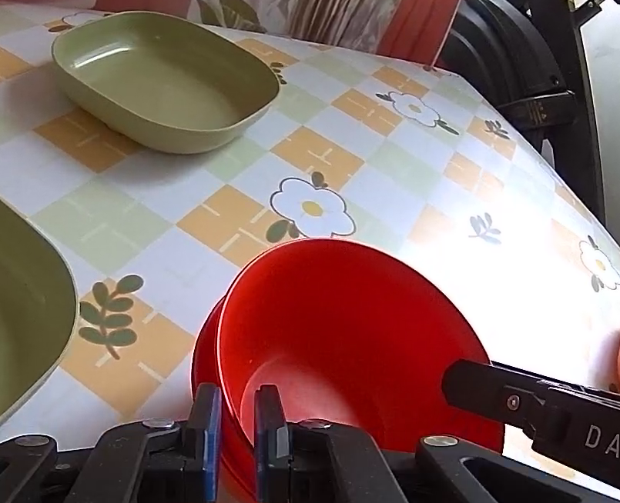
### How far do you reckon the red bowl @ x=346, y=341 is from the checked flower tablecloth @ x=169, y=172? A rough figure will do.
about 17 cm

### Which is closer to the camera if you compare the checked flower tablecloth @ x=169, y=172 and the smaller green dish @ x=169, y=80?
the checked flower tablecloth

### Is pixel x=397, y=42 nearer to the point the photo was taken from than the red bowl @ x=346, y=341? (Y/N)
N

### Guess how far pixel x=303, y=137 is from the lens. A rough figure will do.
about 42 cm

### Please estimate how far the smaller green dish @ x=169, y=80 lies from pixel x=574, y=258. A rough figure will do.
about 37 cm

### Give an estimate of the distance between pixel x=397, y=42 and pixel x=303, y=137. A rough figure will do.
about 43 cm

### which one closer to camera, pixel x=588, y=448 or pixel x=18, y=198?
pixel x=588, y=448

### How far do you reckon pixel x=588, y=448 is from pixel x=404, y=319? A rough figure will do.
about 10 cm

